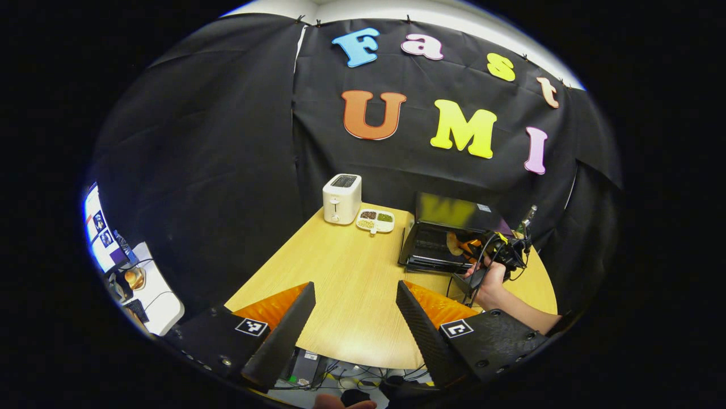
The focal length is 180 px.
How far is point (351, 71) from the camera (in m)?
0.64
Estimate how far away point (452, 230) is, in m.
0.41
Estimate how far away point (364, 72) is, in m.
0.64
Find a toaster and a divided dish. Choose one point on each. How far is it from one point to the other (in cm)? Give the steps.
Toaster: at (342, 198), depth: about 61.1 cm
Divided dish: at (375, 220), depth: about 69.3 cm
Difference across the image: about 15.1 cm
Depth difference = 69.3 - 61.1 = 8.2 cm
Total distance = sqrt(difference across the image^2 + depth difference^2) = sqrt(15.1^2 + 8.2^2) = 17.2 cm
